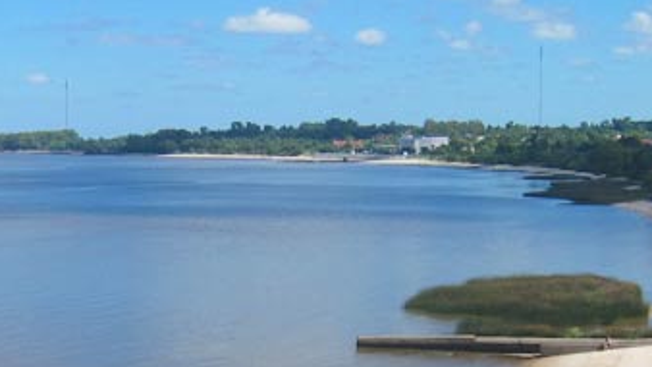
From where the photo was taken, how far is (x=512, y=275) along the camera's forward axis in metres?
78.4

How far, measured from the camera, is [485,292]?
231 feet

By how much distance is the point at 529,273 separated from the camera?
8116 centimetres

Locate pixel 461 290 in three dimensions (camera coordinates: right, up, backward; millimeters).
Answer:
(8268, -6582, -70969)

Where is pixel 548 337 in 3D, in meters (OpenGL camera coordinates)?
(10.78, -7.48, -56.64)

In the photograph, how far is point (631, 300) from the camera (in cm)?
6795

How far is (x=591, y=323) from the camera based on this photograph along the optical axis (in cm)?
6220

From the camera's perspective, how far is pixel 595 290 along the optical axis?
70.3 meters

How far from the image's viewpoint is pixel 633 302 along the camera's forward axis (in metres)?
67.5

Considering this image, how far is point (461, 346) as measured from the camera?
5465 centimetres

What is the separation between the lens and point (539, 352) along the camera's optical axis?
54143mm
